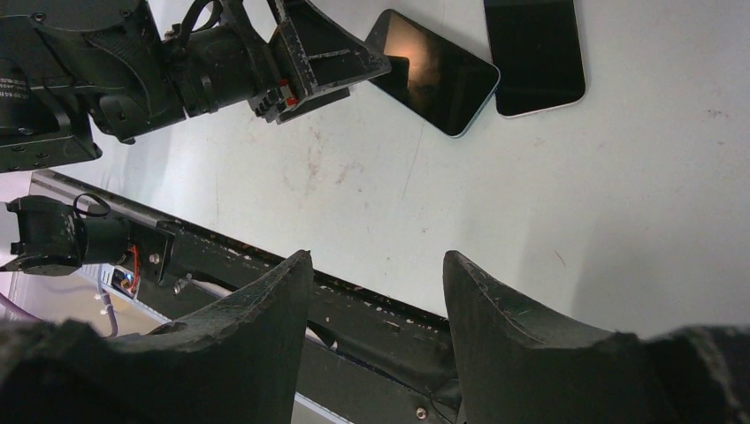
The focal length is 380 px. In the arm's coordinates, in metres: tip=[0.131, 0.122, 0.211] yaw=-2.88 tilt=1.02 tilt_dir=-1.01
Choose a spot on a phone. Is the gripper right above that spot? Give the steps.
Phone: pixel (441, 79)
Where the gripper would land: (485, 246)
Offset right in the picture ~ -0.033 m
Offset up in the picture ~ 0.155 m
Picture right, in the arm's axes = (cos(yaw), sin(yaw)) = (cos(-2.88), sin(-2.88)) = (-0.966, -0.259)
Picture up, in the arm's axes = (-sin(yaw), cos(yaw)) = (0.259, -0.966)
Move = offset right * picture right + offset up * picture up = -0.033 * (-0.966, -0.259) + 0.155 * (0.259, -0.966) = (0.072, -0.141) m
Target = tip + move = (0.131, 0.122) + (0.072, -0.141) = (0.203, -0.019) m
Length of the move = sqrt(0.072**2 + (-0.141)**2) = 0.158 m
Lined up (within 0.02 m)? 0.158 >= 0.02, so no
